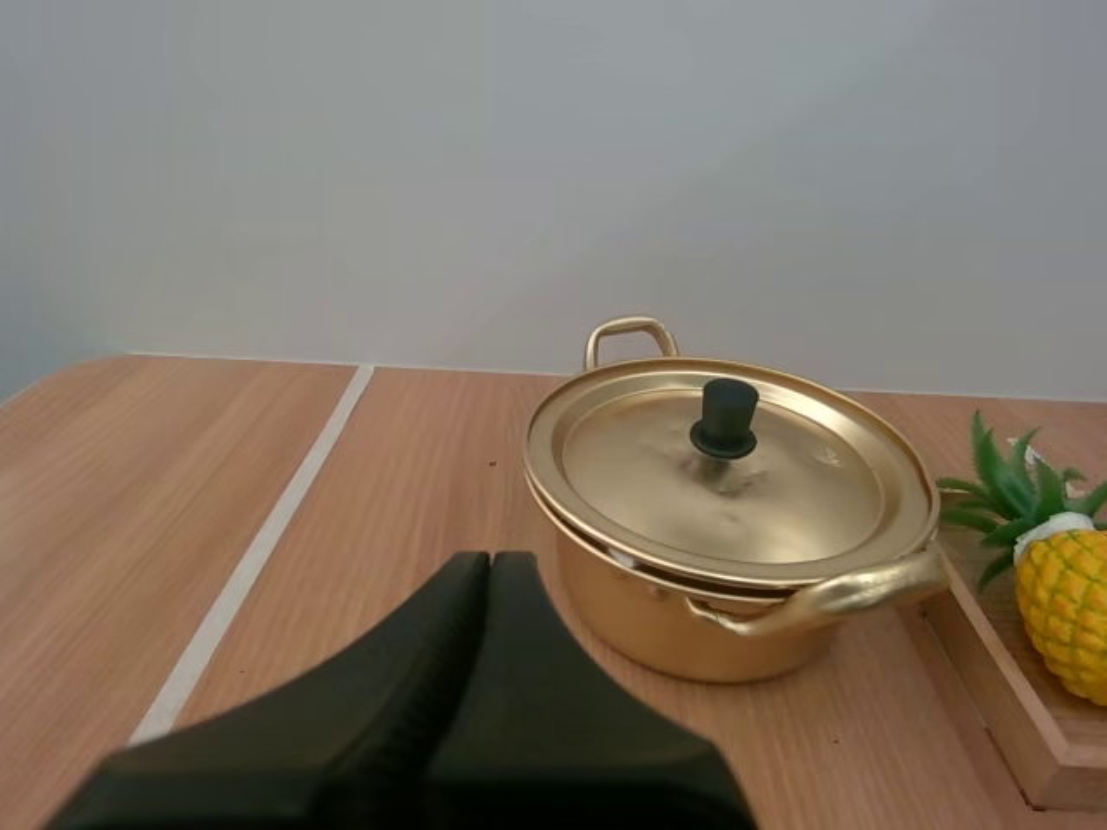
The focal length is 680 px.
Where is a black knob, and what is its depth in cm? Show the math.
Position in the image: (725, 417)
Endpoints: (722, 459), (726, 379)
Apparent span = sqrt((726 - 722)^2 + (459 - 379)^2) = 80 px
Physical span ≈ 3.3 cm
Depth = focal length * physical span / apparent span = 680 * 3.3 / 80 = 28.1 cm
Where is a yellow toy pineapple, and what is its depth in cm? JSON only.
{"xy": [1068, 597], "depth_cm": 24.9}
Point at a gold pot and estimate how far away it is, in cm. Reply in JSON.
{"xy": [727, 521], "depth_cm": 24.7}
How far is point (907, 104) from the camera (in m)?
0.40
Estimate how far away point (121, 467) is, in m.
0.38
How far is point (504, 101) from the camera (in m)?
0.40
